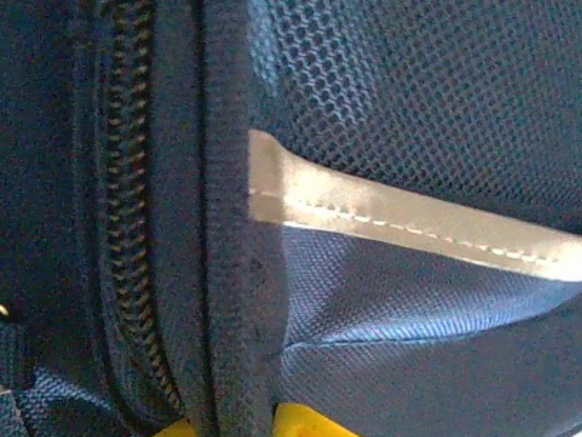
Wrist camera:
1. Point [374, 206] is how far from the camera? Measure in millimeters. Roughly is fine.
97 mm.
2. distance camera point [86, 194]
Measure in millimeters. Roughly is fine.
78 mm.
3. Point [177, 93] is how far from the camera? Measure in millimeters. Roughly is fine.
66 mm.
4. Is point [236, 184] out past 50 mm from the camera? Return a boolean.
True
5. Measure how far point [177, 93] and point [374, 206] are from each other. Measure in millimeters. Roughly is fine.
43 mm.
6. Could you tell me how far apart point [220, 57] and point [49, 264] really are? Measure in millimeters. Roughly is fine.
42 mm.
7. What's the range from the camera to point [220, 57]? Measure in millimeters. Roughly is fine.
65 mm.
